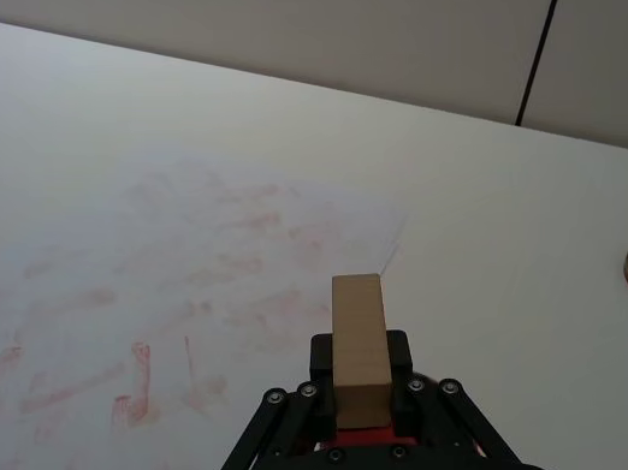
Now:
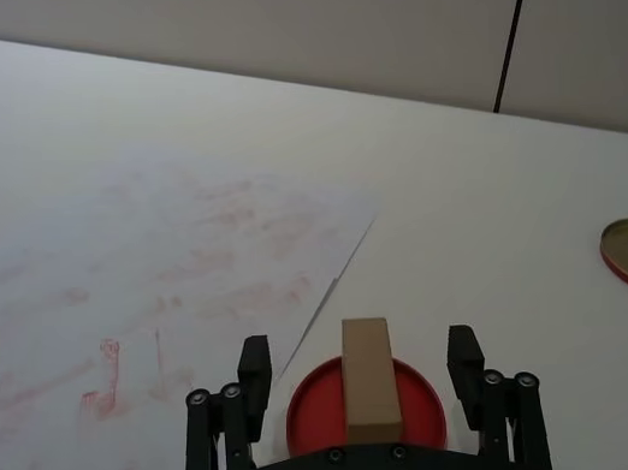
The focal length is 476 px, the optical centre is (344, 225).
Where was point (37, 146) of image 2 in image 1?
[60, 138]
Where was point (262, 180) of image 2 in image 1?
[288, 185]
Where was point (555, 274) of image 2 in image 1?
[580, 295]
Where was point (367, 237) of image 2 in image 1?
[394, 248]
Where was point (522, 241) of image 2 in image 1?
[547, 259]
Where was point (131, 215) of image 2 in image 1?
[157, 215]
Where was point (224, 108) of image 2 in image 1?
[247, 108]
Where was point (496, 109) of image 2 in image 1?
[518, 122]
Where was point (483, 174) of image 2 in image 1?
[507, 189]
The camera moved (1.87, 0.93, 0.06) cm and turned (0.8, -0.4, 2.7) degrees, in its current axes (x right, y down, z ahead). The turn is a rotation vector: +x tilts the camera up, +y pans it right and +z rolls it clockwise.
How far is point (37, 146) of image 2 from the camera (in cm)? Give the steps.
Match in image 1: (60, 138)
Lens distortion: small
Corrected for the turn = (60, 138) rotated by (-0.8, 0.4, -2.7) degrees = (62, 158)
Shift in x = 62 - 37 = 25 px
Pixels from centre = 62 - 344 = -282 px
Depth = (focal length * move right - pixels from centre * move ahead) / shift = (476 * 1.87 - (-282) * 0.06) / 25 = (890.12 - (-16.92)) / 25 = 907.04 / 25 = 36.3 cm
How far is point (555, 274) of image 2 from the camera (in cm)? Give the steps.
Match in image 1: (580, 295)
Lens distortion: small
Corrected for the turn = (580, 295) rotated by (-0.8, 0.4, -2.7) degrees = (588, 291)
Shift in x = 588 - 555 = 33 px
Pixels from centre = 588 - 344 = 244 px
Depth = (focal length * move right - pixels from centre * move ahead) / shift = (476 * 1.87 - 244 * 0.06) / 33 = (890.12 - 14.64) / 33 = 875.48 / 33 = 26.5 cm
